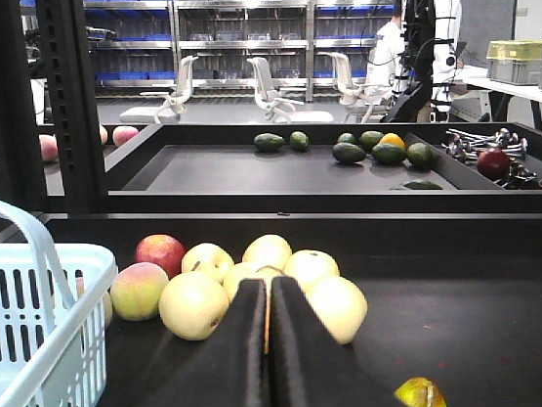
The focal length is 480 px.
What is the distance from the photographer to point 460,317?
65.2 centimetres

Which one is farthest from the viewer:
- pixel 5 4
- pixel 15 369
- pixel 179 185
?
pixel 179 185

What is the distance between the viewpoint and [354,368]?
7.8 cm

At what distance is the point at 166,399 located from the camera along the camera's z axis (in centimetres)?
6.8

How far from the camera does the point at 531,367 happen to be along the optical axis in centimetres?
55.7

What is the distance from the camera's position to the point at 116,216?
83.1cm

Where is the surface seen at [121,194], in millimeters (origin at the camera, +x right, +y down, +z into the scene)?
(-285, -18, 920)

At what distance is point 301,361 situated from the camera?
80mm

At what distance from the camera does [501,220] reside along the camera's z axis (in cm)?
80.5

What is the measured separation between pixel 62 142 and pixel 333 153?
0.780 metres

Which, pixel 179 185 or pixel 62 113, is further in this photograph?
pixel 179 185

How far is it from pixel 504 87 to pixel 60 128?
2.535 metres

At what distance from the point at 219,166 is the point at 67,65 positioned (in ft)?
2.039

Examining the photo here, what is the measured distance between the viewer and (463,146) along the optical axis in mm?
1438

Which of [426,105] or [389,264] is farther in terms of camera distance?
[426,105]

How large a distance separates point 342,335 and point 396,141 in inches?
37.25

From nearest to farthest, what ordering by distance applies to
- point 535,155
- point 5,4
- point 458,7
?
point 5,4, point 535,155, point 458,7

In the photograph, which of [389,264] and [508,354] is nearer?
[508,354]

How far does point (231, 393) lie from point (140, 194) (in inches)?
34.87

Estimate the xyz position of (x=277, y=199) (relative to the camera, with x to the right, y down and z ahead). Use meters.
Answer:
(0.012, -0.008, 0.913)

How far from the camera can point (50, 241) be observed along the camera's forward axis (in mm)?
367

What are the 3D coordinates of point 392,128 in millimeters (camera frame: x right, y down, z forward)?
(393, -243, 1576)

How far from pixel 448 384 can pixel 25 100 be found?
0.796 m
